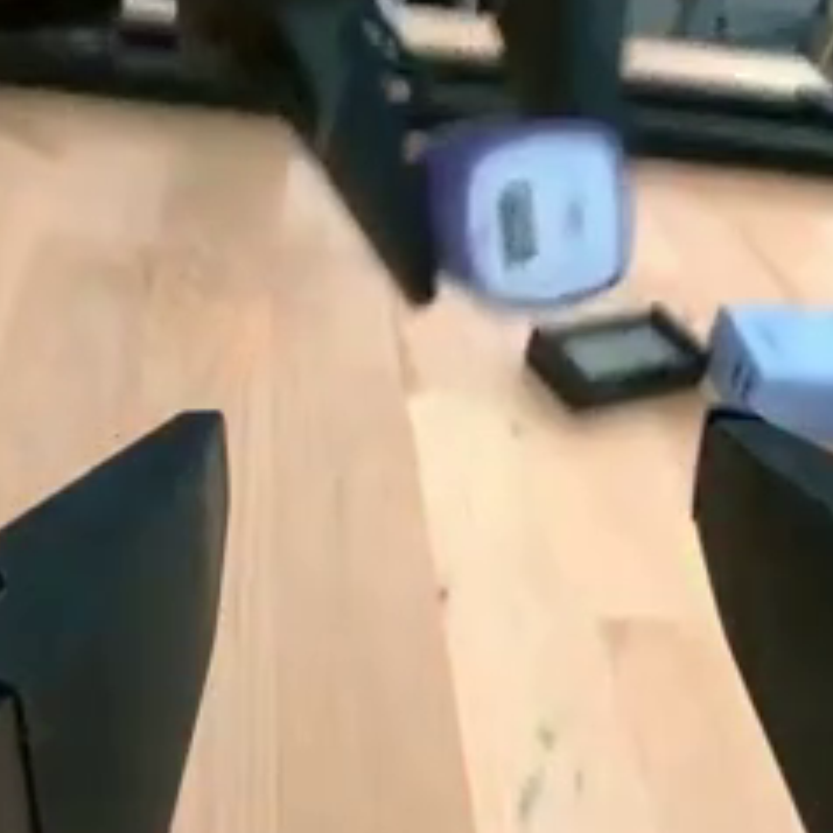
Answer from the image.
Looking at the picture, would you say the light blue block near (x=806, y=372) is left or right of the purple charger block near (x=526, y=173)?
right
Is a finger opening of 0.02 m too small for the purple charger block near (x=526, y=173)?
yes
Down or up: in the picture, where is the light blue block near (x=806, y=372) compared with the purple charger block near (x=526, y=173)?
down
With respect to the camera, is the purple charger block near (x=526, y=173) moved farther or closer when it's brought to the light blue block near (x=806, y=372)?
farther
